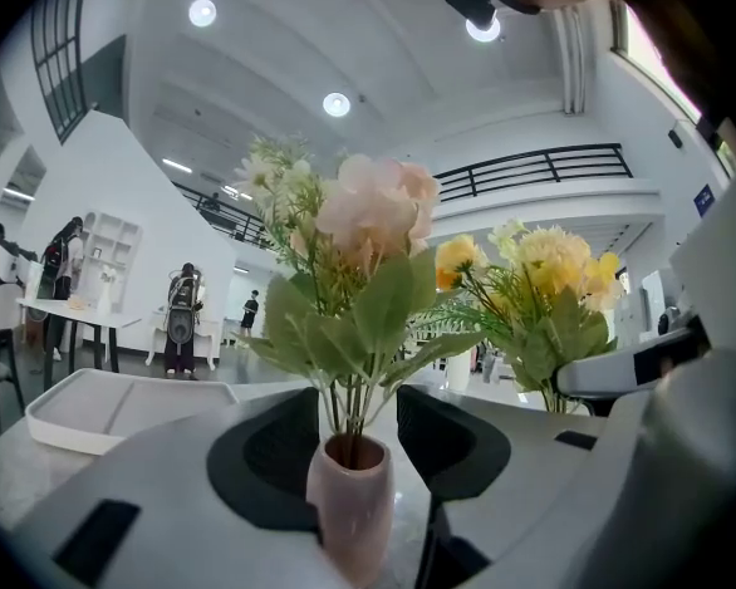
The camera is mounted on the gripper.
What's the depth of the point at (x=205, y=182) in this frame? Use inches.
Approximately 190.8 inches.

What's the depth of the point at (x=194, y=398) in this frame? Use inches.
Approximately 9.9 inches.

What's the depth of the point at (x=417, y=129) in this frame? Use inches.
Approximately 150.8 inches.

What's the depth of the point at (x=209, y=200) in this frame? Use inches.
Approximately 140.9 inches.

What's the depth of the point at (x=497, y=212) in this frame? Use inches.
Approximately 82.6 inches.

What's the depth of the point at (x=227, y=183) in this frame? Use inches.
Approximately 204.2 inches.

